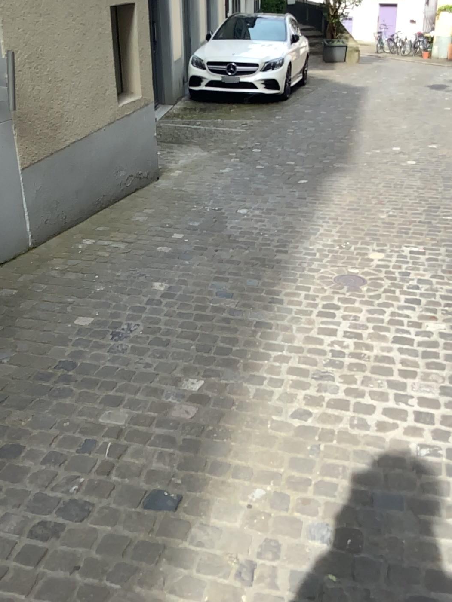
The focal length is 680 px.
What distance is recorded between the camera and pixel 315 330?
11.2 feet

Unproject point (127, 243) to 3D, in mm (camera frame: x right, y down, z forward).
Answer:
(-651, -384, 4496)

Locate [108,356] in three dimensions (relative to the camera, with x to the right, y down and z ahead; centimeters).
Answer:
(-54, 25, 315)

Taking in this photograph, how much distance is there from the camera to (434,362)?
10.2 feet

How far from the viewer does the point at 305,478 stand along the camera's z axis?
7.81 feet

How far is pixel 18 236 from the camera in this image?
14.0ft

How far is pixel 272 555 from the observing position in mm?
2060

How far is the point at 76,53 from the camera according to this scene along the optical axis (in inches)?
182

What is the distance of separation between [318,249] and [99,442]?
233cm

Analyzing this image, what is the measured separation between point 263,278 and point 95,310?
1.01 metres

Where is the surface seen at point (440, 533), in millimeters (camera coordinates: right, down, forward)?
(654, 707, 2164)

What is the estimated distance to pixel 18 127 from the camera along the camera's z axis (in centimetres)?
408

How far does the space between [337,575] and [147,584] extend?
54cm

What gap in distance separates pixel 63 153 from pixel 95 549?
321 cm

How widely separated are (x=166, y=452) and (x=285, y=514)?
0.51 m

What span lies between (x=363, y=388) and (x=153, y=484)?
1033mm

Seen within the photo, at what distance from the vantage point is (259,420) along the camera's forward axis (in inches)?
106

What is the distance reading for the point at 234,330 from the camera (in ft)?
11.2
